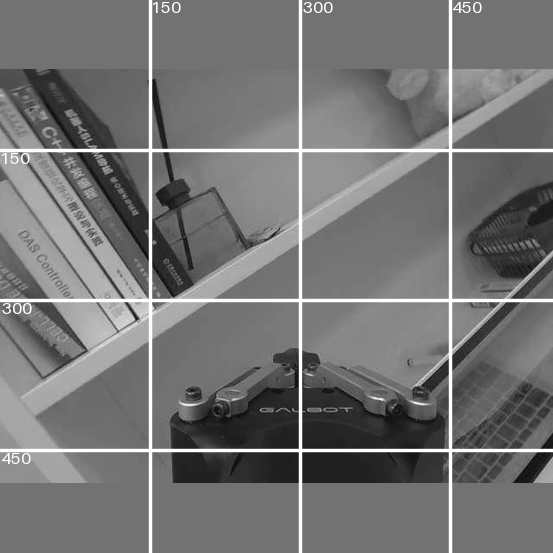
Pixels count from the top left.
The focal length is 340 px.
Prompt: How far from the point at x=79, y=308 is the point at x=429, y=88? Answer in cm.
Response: 61.6 cm

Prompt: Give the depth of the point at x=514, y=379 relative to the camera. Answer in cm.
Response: 29.3 cm

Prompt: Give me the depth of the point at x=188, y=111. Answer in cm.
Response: 54.3 cm

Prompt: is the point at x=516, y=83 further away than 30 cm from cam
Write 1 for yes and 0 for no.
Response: 1

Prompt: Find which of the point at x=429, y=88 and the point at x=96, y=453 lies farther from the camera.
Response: the point at x=429, y=88

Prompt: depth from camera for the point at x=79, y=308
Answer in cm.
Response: 31.7 cm

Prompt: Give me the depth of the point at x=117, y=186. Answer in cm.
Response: 33.0 cm

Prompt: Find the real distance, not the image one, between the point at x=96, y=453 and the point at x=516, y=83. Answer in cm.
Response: 74.9 cm

